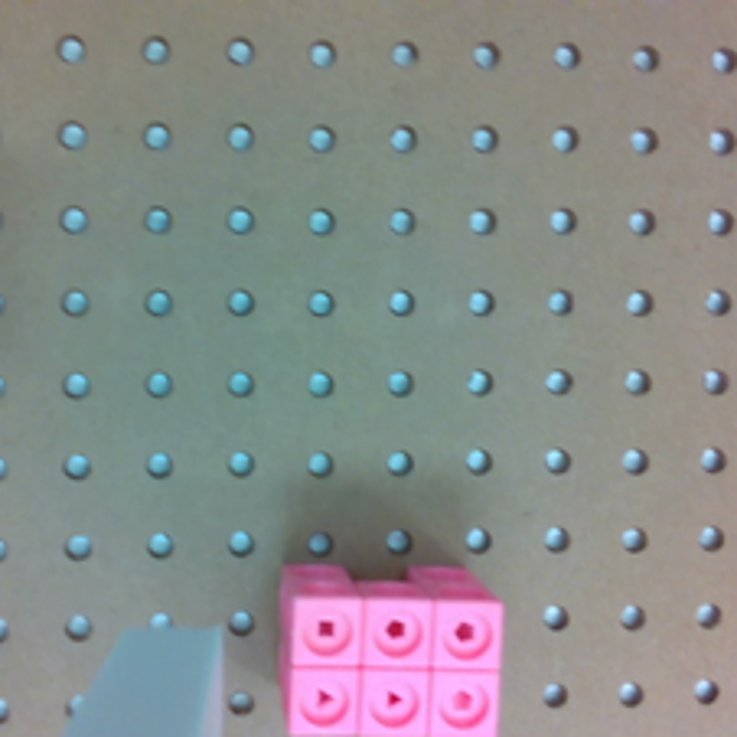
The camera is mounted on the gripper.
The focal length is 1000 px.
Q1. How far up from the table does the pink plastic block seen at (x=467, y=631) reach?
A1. Approximately 0.040 m

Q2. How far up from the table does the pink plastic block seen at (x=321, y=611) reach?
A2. Approximately 0.040 m

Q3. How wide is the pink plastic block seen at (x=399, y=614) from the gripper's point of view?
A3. Approximately 0.018 m

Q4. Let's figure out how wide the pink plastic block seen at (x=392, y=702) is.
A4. Approximately 0.019 m

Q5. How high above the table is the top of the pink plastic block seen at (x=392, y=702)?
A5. Approximately 0.039 m

